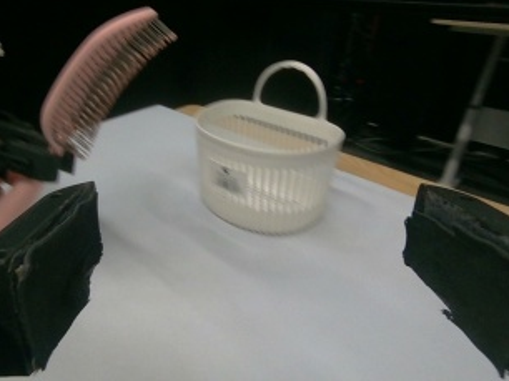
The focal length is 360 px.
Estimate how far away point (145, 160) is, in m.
0.527
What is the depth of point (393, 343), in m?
0.272
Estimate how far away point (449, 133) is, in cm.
158.2
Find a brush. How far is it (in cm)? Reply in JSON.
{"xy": [100, 64], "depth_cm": 24.7}
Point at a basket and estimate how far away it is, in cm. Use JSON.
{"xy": [271, 177], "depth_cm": 34.1}
